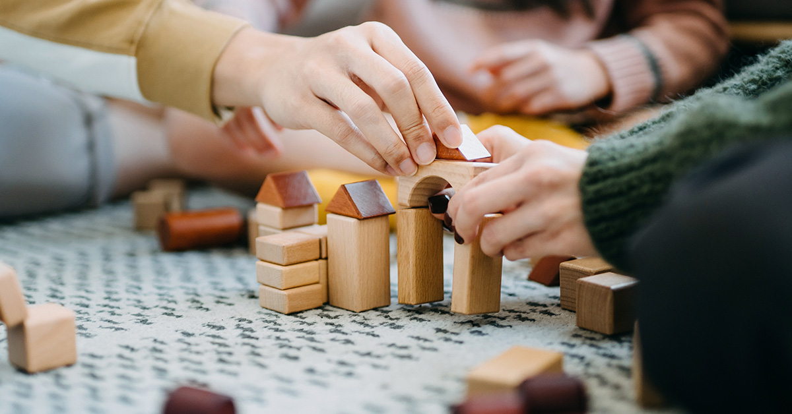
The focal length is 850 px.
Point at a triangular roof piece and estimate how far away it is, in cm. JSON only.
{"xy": [360, 200], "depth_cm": 55.1}
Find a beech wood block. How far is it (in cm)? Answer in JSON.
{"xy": [512, 370], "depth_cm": 43.3}
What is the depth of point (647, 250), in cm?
40.1
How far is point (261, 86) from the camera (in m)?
0.60
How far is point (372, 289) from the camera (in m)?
0.56
